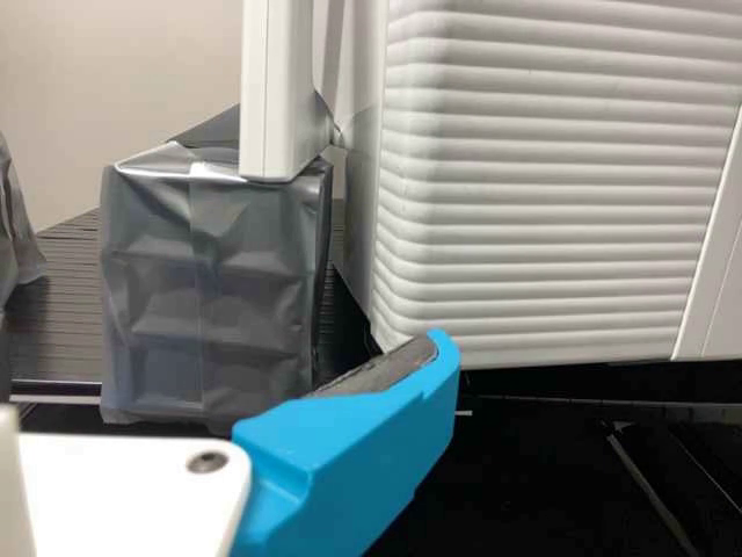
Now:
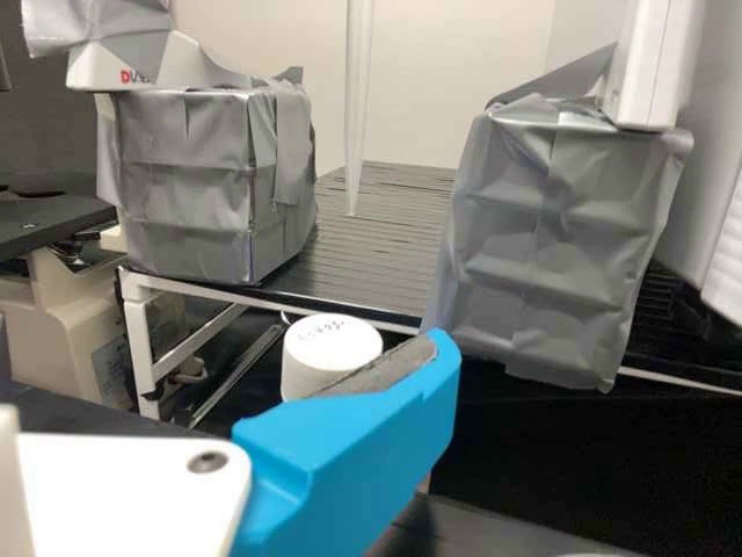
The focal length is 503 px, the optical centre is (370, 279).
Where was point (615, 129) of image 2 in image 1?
[245, 180]
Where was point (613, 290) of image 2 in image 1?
[285, 338]
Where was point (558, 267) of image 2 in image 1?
[228, 321]
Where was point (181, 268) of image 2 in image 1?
out of view
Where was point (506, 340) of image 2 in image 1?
[196, 402]
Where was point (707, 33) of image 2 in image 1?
[357, 79]
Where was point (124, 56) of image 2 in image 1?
out of view
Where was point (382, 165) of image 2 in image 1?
hidden
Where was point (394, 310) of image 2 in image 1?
[90, 380]
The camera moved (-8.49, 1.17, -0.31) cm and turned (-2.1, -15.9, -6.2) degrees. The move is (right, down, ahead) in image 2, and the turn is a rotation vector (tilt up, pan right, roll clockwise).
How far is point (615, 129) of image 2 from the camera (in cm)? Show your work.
In image 1: (245, 180)
Lens distortion: small
Without the rotation = (245, 180) rotated by (2.1, 15.9, 6.2) degrees = (399, 158)
Shift in x = 399 − 615 = -216 px
Pixels from centre = 399 − 370 = 29 px
Depth = (focal length × move right − pixels from centre × move ahead) ÷ shift = (503 × (-8.49) − 29 × (-0.31)) ÷ (-216) = (-4270.47 − (-8.99)) ÷ (-216) = -4261.48 ÷ (-216) = 19.7 cm
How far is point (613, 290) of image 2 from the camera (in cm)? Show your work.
In image 1: (285, 338)
Lens distortion: small
Without the rotation = (285, 338) rotated by (2.1, 15.9, 6.2) degrees = (421, 317)
Shift in x = 421 − 613 = -192 px
Pixels from centre = 421 − 370 = 51 px
Depth = (focal length × move right − pixels from centre × move ahead) ÷ shift = (503 × (-8.49) − 51 × (-0.31)) ÷ (-192) = (-4270.47 − (-15.81)) ÷ (-192) = -4254.66 ÷ (-192) = 22.2 cm
